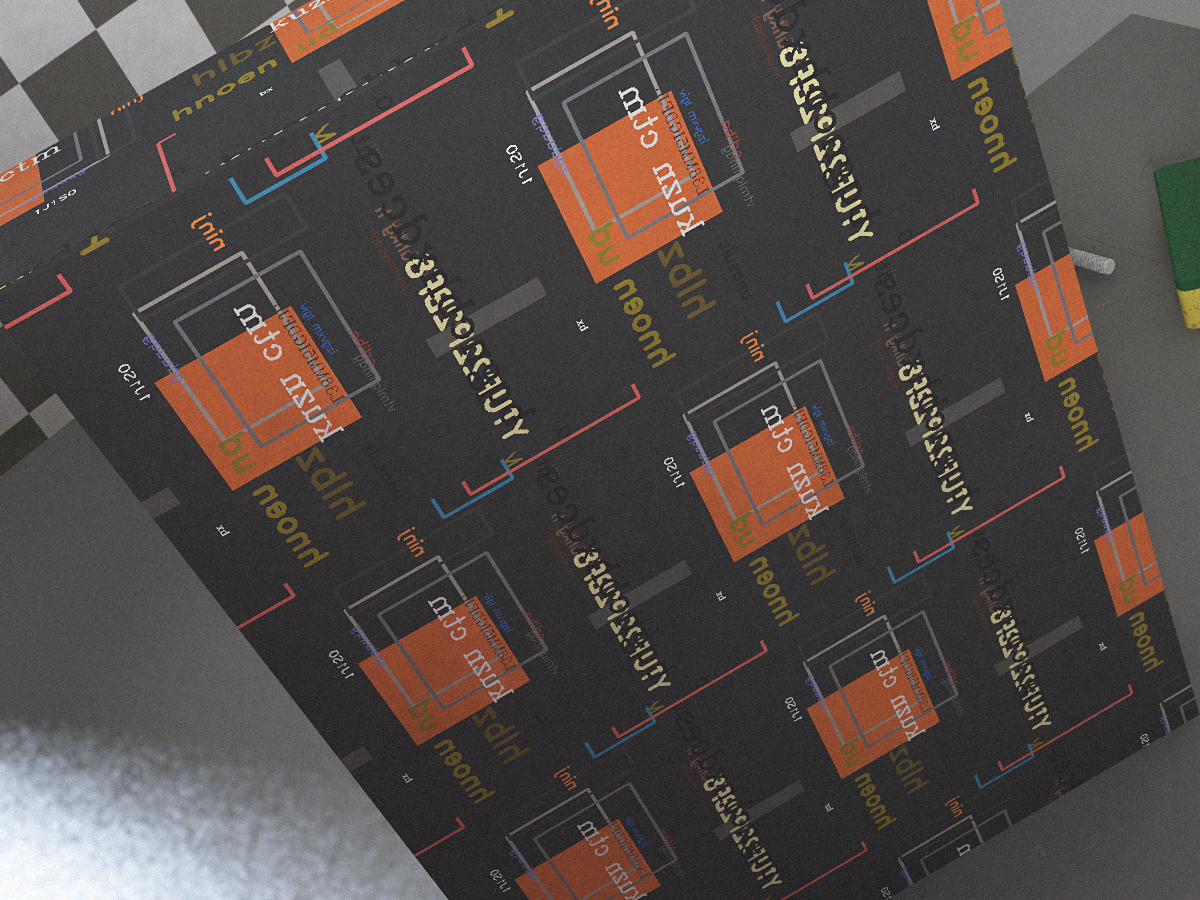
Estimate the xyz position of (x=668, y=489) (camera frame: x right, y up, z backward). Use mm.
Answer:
(15, -9, -384)

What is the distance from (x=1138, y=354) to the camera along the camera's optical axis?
0.60 metres

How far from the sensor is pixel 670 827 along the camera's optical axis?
0.44 metres

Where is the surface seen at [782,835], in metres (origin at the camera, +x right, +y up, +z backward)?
(0.048, -0.101, -0.454)

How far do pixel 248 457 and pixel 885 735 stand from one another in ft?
0.63

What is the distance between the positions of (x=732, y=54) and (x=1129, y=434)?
0.964 feet

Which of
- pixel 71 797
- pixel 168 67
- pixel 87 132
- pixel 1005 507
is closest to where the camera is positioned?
pixel 87 132

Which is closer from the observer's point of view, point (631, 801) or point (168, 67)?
point (631, 801)

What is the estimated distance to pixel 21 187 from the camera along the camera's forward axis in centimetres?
34.4

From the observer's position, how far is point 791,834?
455mm

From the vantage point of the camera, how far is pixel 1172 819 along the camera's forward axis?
467 mm

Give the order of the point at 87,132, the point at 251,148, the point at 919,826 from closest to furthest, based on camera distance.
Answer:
the point at 251,148 < the point at 87,132 < the point at 919,826

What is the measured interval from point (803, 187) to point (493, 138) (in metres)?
0.07

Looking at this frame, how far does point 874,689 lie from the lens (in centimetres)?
43.8

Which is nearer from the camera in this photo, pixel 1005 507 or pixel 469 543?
pixel 469 543

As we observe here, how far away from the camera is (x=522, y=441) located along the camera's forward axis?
1.197ft

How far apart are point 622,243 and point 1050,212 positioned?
100mm

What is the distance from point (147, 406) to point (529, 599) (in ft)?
0.32

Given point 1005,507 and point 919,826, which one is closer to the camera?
point 1005,507

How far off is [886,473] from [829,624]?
0.04 m

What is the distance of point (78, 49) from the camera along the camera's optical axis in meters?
0.87

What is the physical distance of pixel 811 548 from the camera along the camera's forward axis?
16.02 inches

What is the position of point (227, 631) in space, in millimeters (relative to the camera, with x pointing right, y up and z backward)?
(-149, -73, -696)
